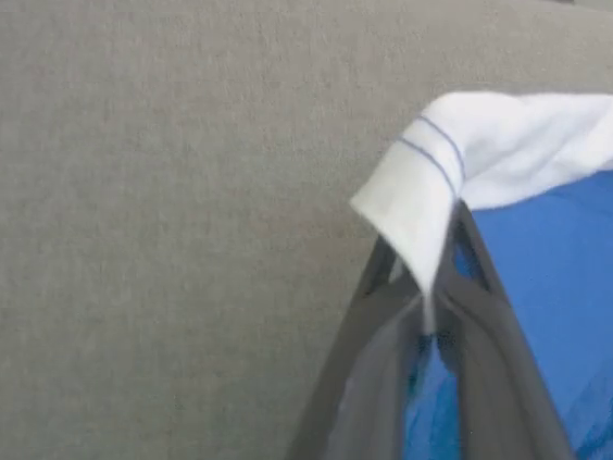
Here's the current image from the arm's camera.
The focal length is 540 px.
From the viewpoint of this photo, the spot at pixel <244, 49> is 0.25 m away.
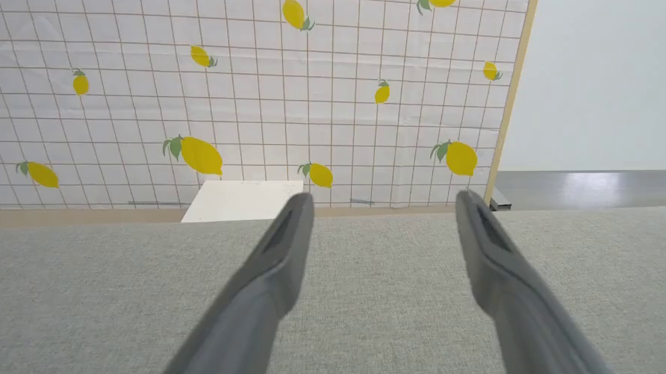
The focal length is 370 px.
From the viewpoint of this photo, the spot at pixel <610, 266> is 0.28 m away.
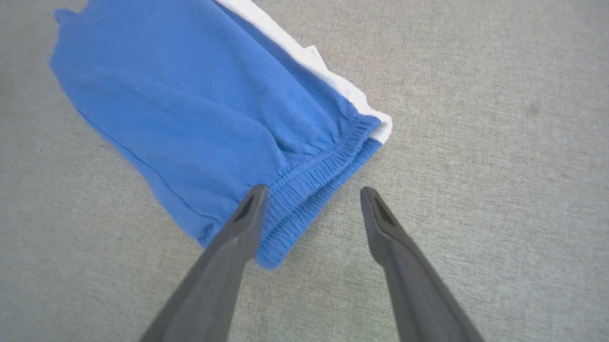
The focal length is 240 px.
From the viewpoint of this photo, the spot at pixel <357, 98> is 0.15 m away.
